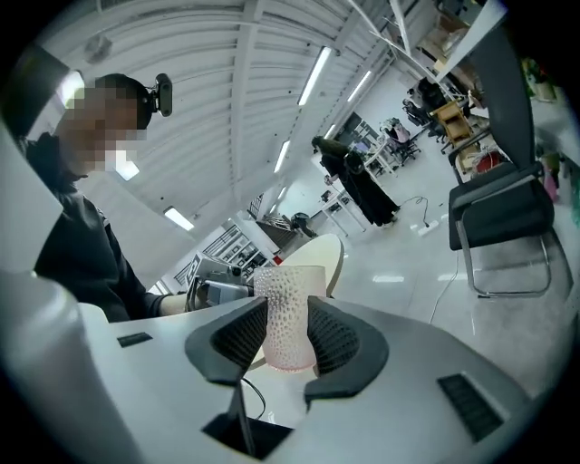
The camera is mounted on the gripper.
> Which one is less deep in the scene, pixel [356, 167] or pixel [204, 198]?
pixel [356, 167]
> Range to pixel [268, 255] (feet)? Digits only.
14.9
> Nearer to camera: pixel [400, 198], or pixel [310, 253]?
pixel [310, 253]
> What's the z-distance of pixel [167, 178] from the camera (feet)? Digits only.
6.0
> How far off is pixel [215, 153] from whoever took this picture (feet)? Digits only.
7.7
